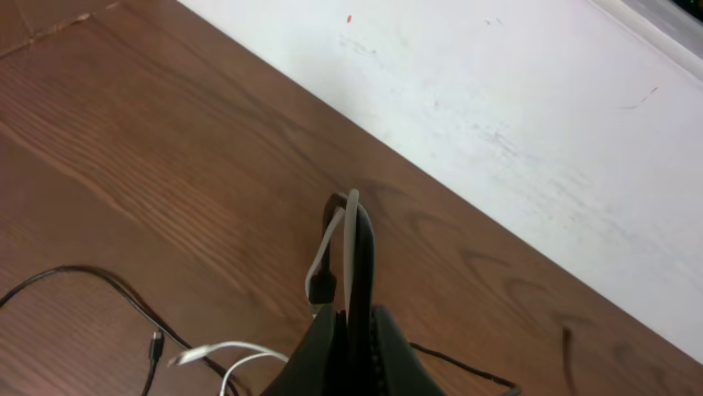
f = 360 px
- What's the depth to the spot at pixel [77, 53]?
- 52.4 cm
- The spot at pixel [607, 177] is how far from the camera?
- 50.4 cm
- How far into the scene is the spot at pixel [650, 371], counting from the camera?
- 63.8 cm
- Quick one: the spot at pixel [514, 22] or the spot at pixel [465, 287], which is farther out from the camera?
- the spot at pixel [465, 287]
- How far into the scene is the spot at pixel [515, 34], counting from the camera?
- 42.8 cm
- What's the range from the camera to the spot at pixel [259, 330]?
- 44.4 cm
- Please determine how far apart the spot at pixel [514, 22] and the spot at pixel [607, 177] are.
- 26.2 cm
